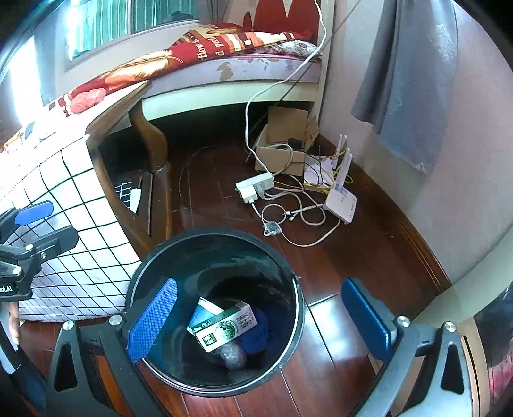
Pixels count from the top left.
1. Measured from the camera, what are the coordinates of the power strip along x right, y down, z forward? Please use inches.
-0.5, -4.7, 26.4
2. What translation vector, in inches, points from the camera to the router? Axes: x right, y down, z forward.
11.4, -2.7, 25.3
